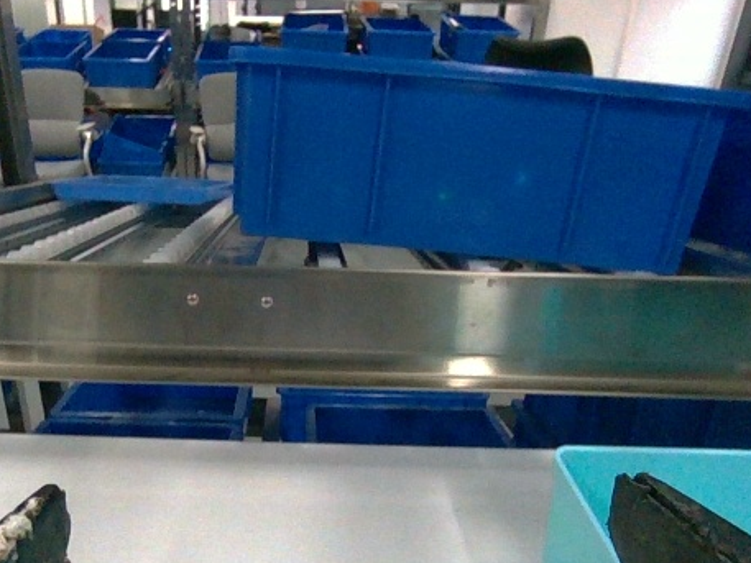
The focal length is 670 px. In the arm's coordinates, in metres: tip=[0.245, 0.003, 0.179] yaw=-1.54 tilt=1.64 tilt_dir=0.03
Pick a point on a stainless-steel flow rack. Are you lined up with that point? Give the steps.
Stainless-steel flow rack: pixel (244, 317)
Spot straight below the gripper: below the picture
Error right in the picture ≈ -0.039 m
Error up in the picture ≈ 0.379 m
Picture right, in the arm's axes = (cos(yaw), sin(yaw)) = (cos(-1.54), sin(-1.54)) = (0.031, -1.000)
Picture up, in the arm's axes = (-sin(yaw), cos(yaw)) = (1.000, 0.031)
Move = error right * picture right + error up * picture up = -0.039 * (0.031, -1.000) + 0.379 * (1.000, 0.031) = (0.378, 0.051) m
Goal = tip + move = (0.245, 0.003) + (0.378, 0.051) = (0.623, 0.054) m
Length of the move = sqrt(0.378^2 + 0.051^2) = 0.381 m
Lined up (within 0.02 m)? 0.381 >= 0.02, so no
